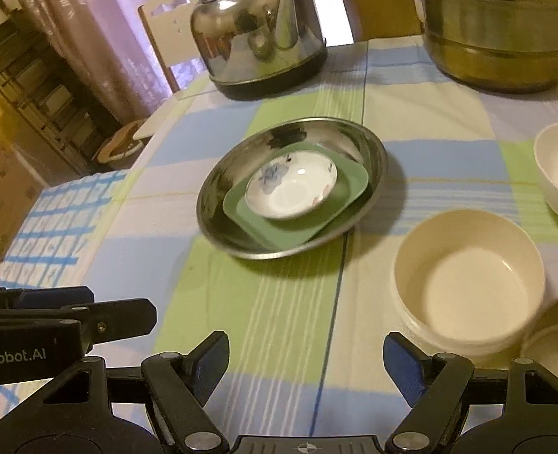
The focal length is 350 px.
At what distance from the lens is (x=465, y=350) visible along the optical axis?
19.1 cm

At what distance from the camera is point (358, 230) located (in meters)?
0.336

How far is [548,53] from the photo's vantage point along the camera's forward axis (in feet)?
1.032

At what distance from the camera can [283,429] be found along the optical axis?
0.239 m

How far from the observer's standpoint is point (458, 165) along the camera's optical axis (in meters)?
0.346

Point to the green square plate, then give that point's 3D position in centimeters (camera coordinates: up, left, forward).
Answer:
(298, 229), at (-0.2, -2.0, 35.9)

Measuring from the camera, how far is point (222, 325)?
1.048 ft

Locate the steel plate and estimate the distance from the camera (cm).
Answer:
(231,191), 41.8 cm

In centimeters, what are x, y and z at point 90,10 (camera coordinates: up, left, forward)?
(118.1, 103.7, 145.7)

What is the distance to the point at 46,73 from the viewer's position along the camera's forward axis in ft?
5.733

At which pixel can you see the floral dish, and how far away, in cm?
[291, 191], 39.4 cm

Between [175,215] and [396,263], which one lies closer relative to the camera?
[396,263]

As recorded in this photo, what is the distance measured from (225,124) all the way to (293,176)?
0.216 m

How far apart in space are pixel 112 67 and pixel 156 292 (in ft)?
6.380

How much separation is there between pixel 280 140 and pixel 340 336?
0.258m

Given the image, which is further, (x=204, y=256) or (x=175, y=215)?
(x=175, y=215)

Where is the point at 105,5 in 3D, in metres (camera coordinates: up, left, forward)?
(1.168, 0.928, 1.432)

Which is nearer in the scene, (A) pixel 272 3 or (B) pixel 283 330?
(B) pixel 283 330

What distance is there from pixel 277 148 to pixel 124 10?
64.81 inches

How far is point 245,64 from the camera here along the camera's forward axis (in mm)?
537
